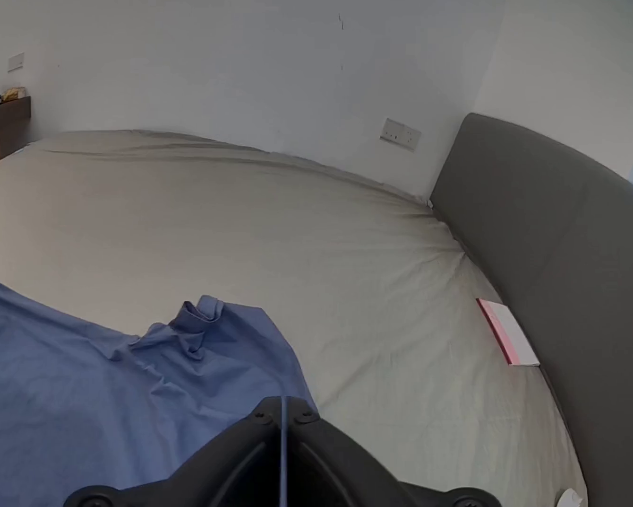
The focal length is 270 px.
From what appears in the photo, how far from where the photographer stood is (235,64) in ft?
2.990

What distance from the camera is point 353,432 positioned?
0.274m

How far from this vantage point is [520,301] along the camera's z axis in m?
0.618

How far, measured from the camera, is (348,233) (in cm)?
68.8

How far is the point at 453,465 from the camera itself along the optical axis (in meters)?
0.260

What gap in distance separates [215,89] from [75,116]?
0.798 metres

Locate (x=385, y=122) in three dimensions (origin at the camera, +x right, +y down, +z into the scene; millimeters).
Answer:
(313, -578, 1086)

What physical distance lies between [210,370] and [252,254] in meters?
0.263

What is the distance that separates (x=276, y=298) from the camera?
0.422 meters

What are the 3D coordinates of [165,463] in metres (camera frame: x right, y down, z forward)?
(-0.135, 0.191, 0.166)

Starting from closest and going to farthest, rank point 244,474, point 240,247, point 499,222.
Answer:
1. point 244,474
2. point 240,247
3. point 499,222

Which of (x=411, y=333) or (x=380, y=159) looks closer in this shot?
(x=411, y=333)

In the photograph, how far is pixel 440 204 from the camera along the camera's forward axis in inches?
44.60

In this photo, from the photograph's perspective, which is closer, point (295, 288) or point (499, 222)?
point (295, 288)

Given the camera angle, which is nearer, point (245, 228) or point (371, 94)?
point (245, 228)

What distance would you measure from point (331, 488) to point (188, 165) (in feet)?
3.009

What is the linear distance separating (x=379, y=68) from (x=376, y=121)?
9.40 inches

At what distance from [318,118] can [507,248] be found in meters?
0.875

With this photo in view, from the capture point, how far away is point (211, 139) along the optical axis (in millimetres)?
1081

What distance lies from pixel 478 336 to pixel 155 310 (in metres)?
0.626

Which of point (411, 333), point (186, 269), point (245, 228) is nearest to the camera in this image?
point (186, 269)

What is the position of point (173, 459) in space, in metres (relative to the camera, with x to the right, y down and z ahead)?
(-0.129, 0.189, 0.172)

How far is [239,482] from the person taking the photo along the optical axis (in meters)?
0.053
